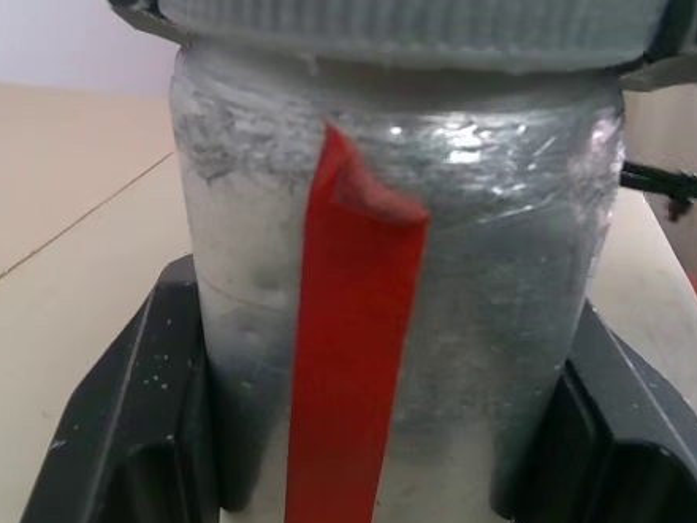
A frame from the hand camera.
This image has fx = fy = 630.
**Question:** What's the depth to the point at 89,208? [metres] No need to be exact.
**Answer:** Depth: 0.43 metres.

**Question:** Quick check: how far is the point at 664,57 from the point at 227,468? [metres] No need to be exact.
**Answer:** Straight line: 0.06 metres.

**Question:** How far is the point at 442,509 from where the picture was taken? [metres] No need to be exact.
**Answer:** Maybe 0.07 metres.

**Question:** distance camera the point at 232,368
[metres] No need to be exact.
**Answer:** Somewhere near 0.06 metres.

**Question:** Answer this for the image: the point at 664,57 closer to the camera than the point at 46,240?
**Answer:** Yes

